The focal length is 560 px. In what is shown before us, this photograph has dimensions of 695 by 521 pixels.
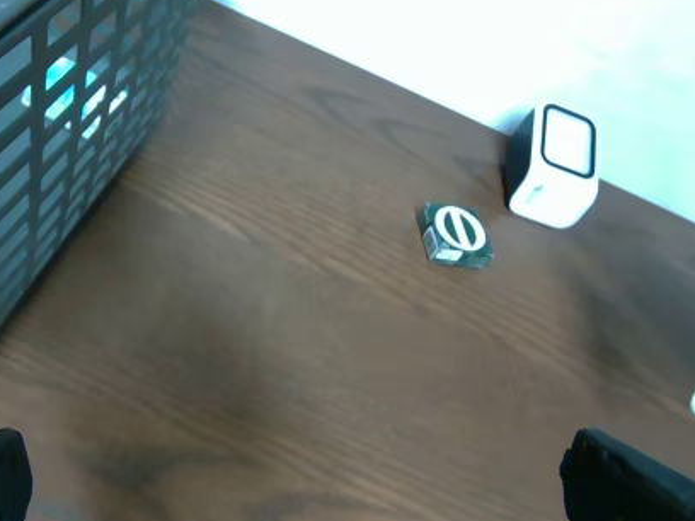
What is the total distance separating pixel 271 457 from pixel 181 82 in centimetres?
39.8

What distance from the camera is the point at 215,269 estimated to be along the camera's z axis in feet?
1.491

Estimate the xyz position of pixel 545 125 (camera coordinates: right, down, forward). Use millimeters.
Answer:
(221, -153, 647)

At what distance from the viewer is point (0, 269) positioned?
0.953 feet

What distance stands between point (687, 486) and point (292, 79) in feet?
2.079

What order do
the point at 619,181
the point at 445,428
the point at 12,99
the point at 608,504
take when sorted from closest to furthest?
the point at 608,504 → the point at 12,99 → the point at 445,428 → the point at 619,181

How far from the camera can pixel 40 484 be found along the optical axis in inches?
12.45

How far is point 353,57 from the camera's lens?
71.6 centimetres

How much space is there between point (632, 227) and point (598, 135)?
0.411 ft

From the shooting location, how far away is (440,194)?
62.8cm

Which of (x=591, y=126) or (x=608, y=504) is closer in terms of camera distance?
(x=608, y=504)

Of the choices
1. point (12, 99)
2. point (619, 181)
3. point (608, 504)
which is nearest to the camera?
point (608, 504)

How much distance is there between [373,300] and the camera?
0.504 meters

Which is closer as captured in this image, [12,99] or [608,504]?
[608,504]

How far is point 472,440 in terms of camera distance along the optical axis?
1.510 feet

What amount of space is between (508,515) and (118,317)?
0.333 m

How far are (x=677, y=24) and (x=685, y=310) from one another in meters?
0.320

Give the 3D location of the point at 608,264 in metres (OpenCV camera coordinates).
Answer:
(0.302, 0.005, 0.675)

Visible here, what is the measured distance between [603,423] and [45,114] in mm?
517

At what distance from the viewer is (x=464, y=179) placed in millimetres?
663

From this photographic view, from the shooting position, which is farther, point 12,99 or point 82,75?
point 82,75

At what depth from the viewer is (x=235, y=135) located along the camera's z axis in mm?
559

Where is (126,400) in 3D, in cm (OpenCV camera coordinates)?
(-15.2, 9.7, 36.5)
